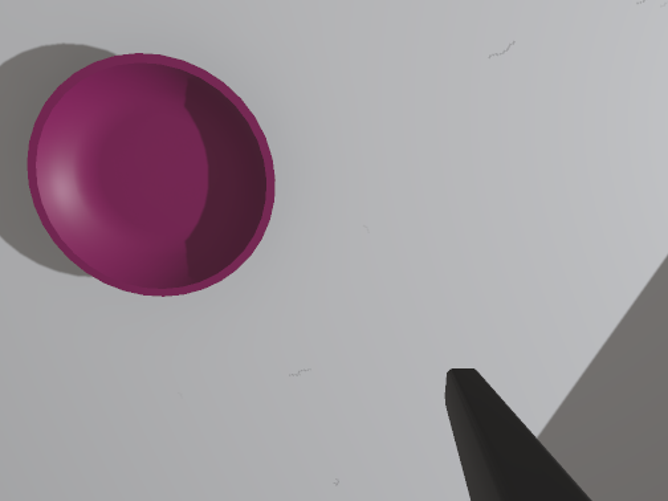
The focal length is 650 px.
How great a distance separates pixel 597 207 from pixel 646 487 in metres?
0.128

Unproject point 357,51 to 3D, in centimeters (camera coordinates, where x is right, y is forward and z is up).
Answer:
(0.8, 22.0, 6.8)

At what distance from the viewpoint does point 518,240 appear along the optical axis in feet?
0.796

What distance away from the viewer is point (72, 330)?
0.253m

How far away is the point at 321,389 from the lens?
0.263 m

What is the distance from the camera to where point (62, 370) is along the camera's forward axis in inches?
10.20

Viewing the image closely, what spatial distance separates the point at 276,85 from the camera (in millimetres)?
223

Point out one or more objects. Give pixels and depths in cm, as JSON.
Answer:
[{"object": "bowl", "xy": [151, 174], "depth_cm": 22.9}]

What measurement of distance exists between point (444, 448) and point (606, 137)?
0.139 metres

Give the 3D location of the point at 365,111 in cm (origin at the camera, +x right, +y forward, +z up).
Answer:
(1.1, 22.7, 4.9)

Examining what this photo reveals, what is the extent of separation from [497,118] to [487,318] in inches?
3.03

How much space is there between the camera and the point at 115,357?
0.844 ft

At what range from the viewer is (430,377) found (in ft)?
0.857

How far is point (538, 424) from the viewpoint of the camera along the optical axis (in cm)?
26.9
